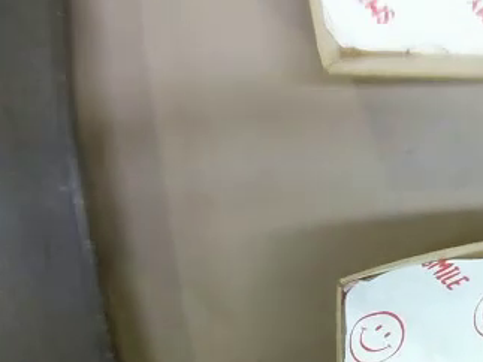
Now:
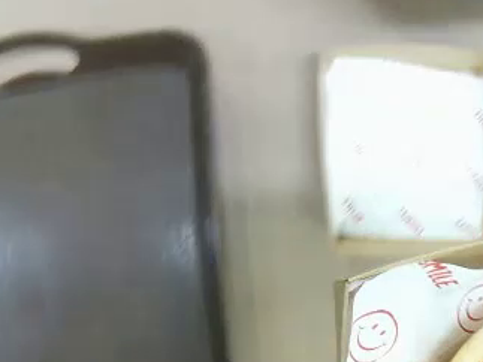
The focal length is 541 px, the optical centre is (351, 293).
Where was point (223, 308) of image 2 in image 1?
[110, 225]
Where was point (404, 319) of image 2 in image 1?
moved
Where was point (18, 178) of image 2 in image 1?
out of view
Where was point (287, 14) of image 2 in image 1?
out of view
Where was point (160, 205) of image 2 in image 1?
out of view
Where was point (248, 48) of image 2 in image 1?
out of view
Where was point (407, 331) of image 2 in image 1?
moved
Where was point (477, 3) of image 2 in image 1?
out of view
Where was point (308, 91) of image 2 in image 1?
out of view
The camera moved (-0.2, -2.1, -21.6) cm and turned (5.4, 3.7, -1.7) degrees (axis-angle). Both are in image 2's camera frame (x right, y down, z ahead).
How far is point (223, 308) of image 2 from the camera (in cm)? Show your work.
In image 1: (110, 225)
Lens distortion: too large to triangulate
Depth by eye ≈ 38.7 cm
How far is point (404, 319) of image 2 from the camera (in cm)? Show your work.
In image 1: it moved, so can't triangulate
Depth by eye ≈ 15.0 cm
